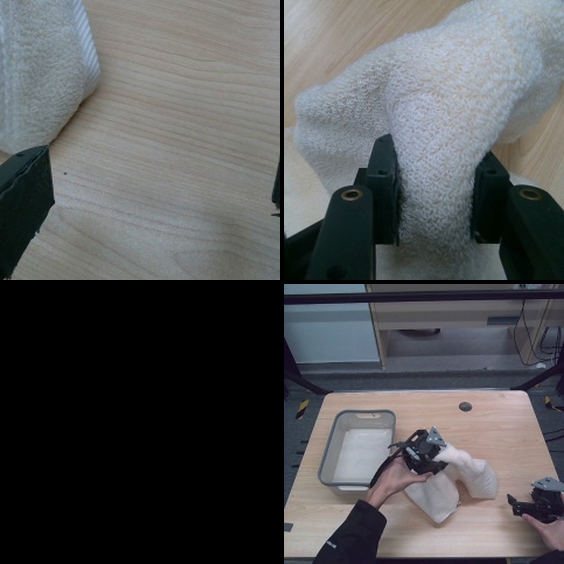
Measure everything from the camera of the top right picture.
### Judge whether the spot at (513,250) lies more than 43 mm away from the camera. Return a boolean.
true

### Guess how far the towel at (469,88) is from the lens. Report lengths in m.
0.082 m

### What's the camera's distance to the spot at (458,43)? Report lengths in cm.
8.6 cm

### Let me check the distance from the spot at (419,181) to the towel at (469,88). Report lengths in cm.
3.3 cm

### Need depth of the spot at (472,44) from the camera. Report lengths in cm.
8.5 cm

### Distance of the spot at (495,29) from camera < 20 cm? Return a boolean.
true

